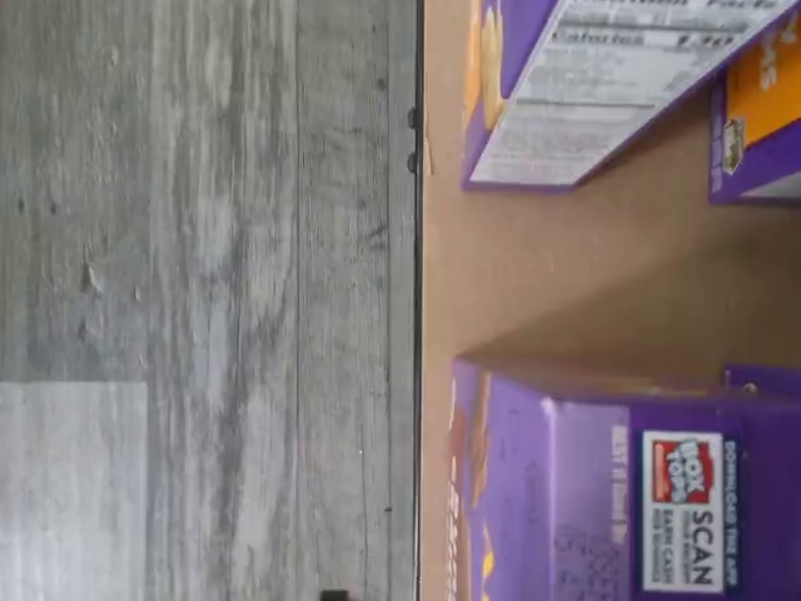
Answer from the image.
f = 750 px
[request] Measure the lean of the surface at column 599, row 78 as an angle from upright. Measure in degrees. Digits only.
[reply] 0
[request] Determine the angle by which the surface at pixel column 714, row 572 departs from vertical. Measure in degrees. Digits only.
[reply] 88
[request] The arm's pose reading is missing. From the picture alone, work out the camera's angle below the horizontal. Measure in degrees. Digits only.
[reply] 88
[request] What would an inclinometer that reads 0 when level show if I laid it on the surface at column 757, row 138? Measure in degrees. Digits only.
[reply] 89
